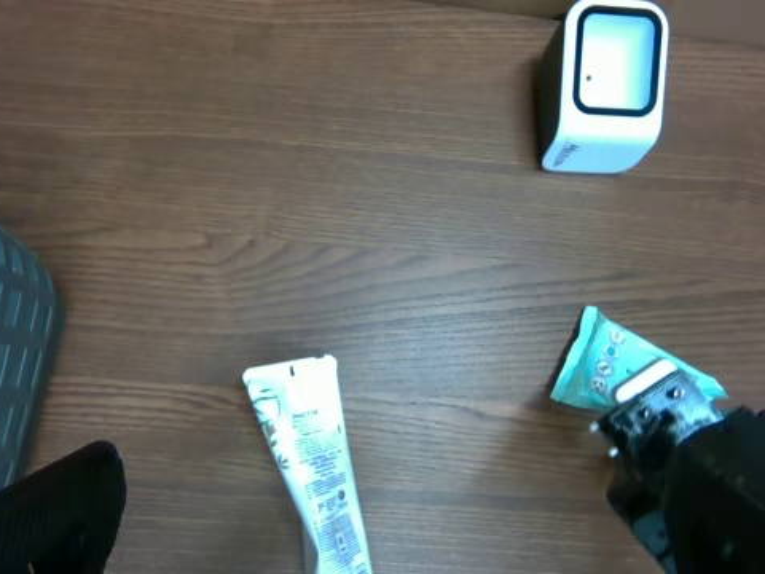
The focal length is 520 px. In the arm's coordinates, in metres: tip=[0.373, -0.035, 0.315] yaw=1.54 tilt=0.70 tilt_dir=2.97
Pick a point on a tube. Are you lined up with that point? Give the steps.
Tube: pixel (290, 388)
Going straight down, the gripper lands at: (335, 427)
Offset right in the image ≈ -0.034 m
Offset up in the image ≈ 0.028 m
Image right, in the arm's axes = (cos(yaw), sin(yaw)) = (cos(1.54), sin(1.54)) = (0.031, 1.000)
Image up, in the arm's axes = (-sin(yaw), cos(yaw)) = (-1.000, 0.031)
Move = offset right × image right + offset up × image up = -0.034 × (0.031, 1.000) + 0.028 × (-1.000, 0.031) = (-0.029, -0.033) m
Goal = tip + move = (0.373, -0.035) + (-0.029, -0.033) = (0.344, -0.068) m
Distance to move = √((-0.029)² + (-0.033)²) = 0.044 m
Lined up (within 0.02 m)? 0.044 ≥ 0.02, so no
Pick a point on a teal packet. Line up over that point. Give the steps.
Teal packet: pixel (612, 353)
Going straight down, the gripper lands at: (335, 427)
Offset right in the image ≈ 0.221 m
Offset up in the image ≈ 0.060 m
Image right, in the arm's axes = (cos(yaw), sin(yaw)) = (cos(1.54), sin(1.54)) = (0.031, 1.000)
Image up, in the arm's axes = (-sin(yaw), cos(yaw)) = (-1.000, 0.031)
Move = offset right × image right + offset up × image up = 0.221 × (0.031, 1.000) + 0.060 × (-1.000, 0.031) = (-0.053, 0.223) m
Goal = tip + move = (0.373, -0.035) + (-0.053, 0.223) = (0.320, 0.188) m
Distance to move = √((-0.053)² + 0.223²) = 0.229 m
Lined up to begin with (within 0.02 m)? 0.229 ≥ 0.02, so no
